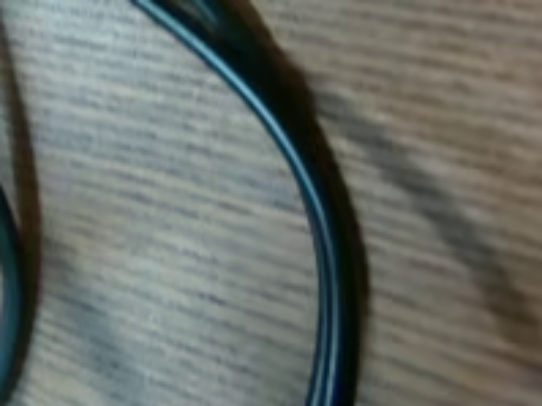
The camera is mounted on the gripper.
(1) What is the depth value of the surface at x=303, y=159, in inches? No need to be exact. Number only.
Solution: 4
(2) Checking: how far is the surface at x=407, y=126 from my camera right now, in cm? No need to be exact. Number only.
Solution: 11
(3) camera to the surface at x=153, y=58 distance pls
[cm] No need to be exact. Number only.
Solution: 12
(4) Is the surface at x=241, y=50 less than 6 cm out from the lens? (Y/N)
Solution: N.
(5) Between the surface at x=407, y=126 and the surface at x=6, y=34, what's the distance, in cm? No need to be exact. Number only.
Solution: 6
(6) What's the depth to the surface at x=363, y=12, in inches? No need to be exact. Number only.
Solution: 4
